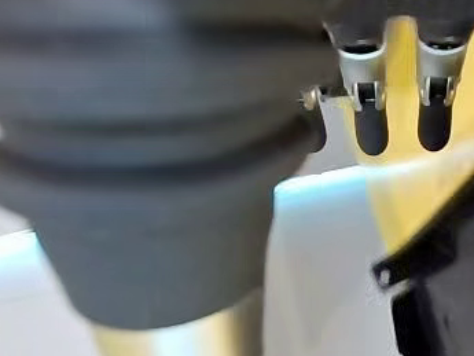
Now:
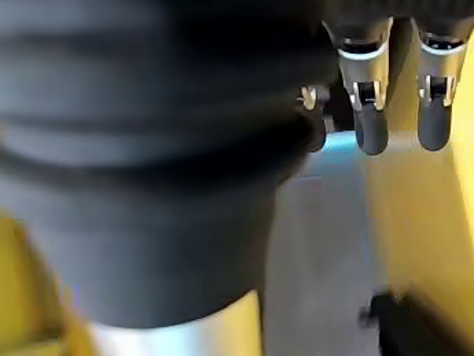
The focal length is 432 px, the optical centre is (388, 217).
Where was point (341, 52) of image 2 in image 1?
on the gripper
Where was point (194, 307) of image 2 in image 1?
on the gripper
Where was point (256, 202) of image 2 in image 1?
on the gripper
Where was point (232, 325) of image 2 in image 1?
on the gripper
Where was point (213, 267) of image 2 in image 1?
on the gripper
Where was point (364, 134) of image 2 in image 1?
on the gripper
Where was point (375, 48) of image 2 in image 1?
on the gripper
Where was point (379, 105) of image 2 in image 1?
on the gripper
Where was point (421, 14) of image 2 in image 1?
on the gripper
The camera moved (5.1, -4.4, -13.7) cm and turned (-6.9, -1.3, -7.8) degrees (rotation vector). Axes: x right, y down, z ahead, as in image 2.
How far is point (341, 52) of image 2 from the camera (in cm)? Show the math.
Match in image 1: it moves with the camera, so can't triangulate
Estimated depth: about 14.1 cm
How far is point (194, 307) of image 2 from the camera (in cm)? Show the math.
Match in image 1: it moves with the camera, so can't triangulate
Estimated depth: about 6.9 cm
